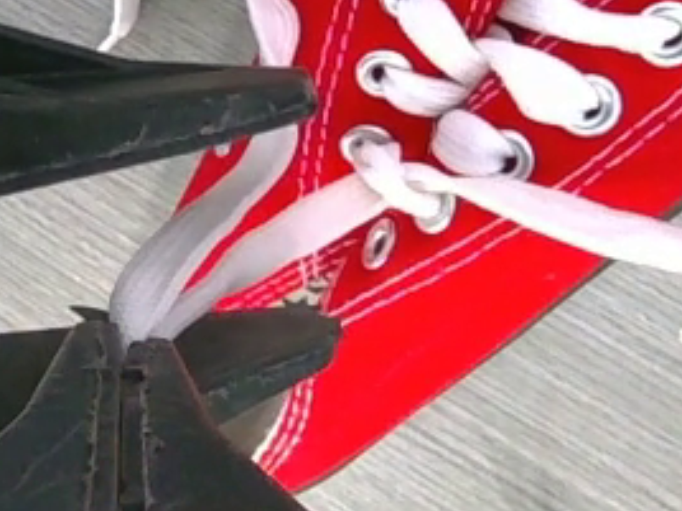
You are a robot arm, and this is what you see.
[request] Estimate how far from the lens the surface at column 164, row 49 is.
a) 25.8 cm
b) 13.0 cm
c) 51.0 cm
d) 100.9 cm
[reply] a)
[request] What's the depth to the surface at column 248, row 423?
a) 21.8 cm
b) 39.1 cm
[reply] a)
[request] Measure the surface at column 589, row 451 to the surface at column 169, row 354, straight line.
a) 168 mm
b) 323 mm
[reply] a)
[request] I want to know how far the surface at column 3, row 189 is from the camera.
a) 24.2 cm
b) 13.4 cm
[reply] b)
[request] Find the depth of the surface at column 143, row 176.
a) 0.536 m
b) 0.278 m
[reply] b)
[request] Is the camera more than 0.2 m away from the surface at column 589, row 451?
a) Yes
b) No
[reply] a)
